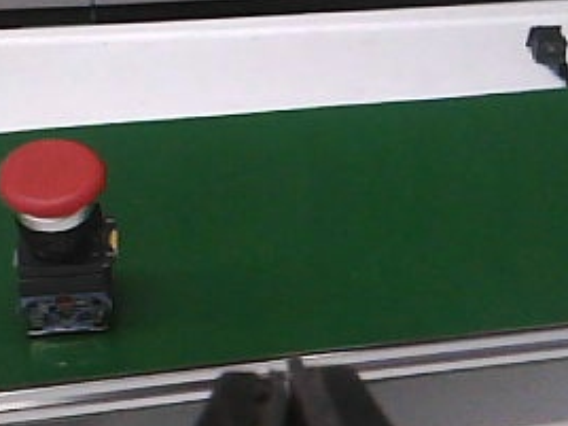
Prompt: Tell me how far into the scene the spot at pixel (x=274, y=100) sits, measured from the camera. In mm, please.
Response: 624 mm.

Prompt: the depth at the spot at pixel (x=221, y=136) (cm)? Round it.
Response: 49 cm.

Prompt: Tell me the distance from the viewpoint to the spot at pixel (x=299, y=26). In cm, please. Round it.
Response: 68 cm.

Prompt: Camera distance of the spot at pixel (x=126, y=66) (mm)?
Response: 640 mm.

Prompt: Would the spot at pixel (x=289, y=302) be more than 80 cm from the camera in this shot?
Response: No.

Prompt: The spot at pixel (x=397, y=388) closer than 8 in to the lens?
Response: No.

